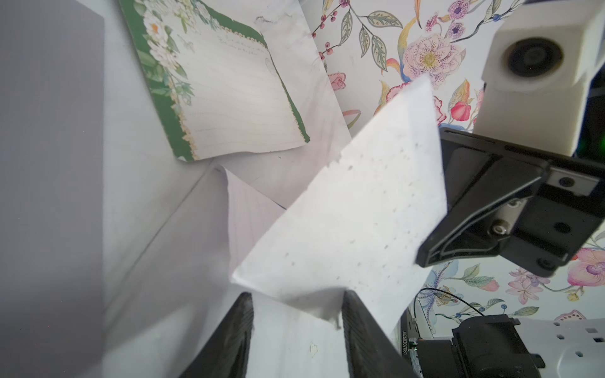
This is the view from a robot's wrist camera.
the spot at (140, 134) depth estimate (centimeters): 9.8
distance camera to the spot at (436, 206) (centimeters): 10.7
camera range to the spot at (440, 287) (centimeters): 59.4
